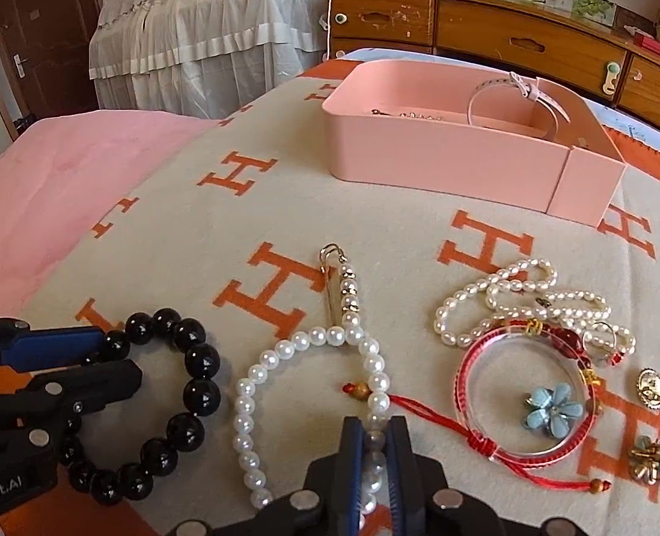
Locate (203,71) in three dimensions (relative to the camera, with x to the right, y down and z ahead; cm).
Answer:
(-49.9, -77.5, 122.2)

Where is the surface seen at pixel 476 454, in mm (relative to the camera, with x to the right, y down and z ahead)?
(51, 65, 109)

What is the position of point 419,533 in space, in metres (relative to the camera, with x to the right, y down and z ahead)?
(0.017, 0.053, 0.058)

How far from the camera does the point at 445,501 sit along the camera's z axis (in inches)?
2.56

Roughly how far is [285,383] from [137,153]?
652mm

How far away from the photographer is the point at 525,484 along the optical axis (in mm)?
98

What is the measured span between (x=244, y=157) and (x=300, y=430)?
205 millimetres

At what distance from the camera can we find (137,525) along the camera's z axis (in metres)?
0.103

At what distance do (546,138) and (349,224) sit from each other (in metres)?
0.163

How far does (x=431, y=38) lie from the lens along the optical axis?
83.9 centimetres

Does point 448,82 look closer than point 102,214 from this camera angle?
Yes

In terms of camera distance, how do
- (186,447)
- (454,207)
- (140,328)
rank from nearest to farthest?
(186,447) < (140,328) < (454,207)

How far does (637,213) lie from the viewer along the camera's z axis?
7.53 inches

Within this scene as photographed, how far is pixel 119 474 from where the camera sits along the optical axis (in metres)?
0.107

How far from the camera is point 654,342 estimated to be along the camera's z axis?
4.96 inches

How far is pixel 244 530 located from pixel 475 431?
0.085m

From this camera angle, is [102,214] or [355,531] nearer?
[355,531]

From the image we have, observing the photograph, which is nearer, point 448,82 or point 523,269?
point 523,269

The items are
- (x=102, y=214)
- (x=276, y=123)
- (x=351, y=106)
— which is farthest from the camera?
(x=102, y=214)

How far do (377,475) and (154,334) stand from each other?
11.6 centimetres

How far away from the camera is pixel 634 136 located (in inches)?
11.17

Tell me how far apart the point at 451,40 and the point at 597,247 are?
2.956 feet

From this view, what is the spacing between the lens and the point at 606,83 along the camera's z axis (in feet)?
2.047
